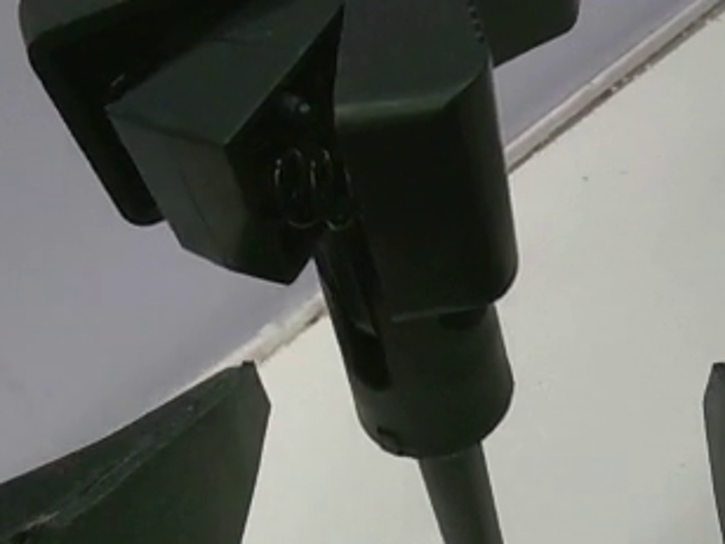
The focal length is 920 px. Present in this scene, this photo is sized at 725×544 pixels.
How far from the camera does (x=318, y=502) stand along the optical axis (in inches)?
16.07

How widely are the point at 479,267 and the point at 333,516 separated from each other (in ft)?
1.10

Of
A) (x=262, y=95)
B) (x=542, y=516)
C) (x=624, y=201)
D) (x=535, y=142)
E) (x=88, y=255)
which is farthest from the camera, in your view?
(x=535, y=142)

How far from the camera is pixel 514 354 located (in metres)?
0.44

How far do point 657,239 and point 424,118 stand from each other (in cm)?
41.9

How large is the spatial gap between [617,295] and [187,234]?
381 mm

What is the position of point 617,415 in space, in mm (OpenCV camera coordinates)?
(114, 64, 400)

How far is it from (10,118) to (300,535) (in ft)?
0.65

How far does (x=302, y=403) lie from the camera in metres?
0.45

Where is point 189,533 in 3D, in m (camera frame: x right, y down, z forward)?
(-0.022, 0.034, 0.125)

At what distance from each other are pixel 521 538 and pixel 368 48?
12.81 inches

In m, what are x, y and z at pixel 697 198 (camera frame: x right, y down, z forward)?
(0.181, -0.040, 0.479)

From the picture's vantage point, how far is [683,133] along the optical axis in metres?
0.52

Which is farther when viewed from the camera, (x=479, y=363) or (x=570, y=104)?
(x=570, y=104)

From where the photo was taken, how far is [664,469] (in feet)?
1.23

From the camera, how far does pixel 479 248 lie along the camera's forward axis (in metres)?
0.08

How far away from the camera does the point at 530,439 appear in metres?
0.40

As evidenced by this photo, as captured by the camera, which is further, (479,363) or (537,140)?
(537,140)

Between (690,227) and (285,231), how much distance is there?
41.7 cm

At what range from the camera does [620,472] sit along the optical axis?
38.0 cm

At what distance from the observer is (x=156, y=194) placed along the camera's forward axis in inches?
3.67

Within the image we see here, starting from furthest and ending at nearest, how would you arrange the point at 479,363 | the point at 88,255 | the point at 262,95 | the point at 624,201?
the point at 624,201
the point at 88,255
the point at 479,363
the point at 262,95

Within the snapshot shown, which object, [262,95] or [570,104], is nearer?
[262,95]
